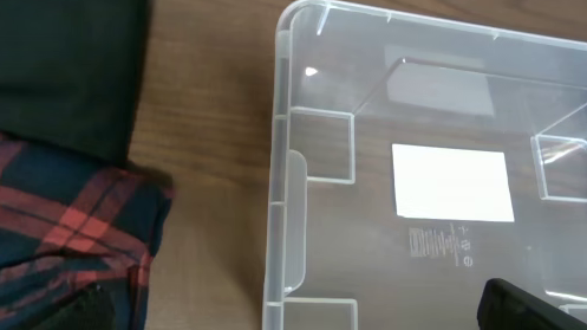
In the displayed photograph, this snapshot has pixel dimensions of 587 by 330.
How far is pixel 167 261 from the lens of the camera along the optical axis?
309 mm

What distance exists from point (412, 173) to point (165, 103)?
9.48 inches

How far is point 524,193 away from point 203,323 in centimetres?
33.1

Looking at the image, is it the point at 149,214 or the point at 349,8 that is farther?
the point at 149,214

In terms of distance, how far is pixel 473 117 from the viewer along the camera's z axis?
0.374 metres

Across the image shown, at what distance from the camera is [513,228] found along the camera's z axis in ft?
1.227

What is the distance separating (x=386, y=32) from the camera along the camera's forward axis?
26.7 cm

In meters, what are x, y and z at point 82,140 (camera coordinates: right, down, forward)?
(-0.160, -0.019, 0.287)

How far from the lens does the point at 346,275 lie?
331 millimetres

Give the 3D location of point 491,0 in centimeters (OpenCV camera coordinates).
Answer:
(24.1, -20.0, 46.6)

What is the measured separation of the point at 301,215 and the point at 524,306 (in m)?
0.262

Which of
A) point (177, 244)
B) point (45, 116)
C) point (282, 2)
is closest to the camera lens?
point (45, 116)

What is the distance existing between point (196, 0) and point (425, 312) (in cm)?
36.8

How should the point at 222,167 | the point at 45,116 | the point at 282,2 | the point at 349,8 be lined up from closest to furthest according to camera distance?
the point at 349,8 < the point at 45,116 < the point at 222,167 < the point at 282,2

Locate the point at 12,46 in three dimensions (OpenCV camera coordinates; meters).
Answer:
(-0.213, -0.089, 0.284)

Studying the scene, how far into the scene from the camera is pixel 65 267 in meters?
0.250

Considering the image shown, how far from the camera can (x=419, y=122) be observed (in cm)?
38.7

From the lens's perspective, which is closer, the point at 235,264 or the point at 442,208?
the point at 235,264

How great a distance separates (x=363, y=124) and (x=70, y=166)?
0.832 feet

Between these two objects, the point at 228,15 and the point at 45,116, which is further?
the point at 228,15

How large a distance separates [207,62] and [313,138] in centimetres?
12.7

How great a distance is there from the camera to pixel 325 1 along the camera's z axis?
244mm

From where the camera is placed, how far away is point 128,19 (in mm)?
324
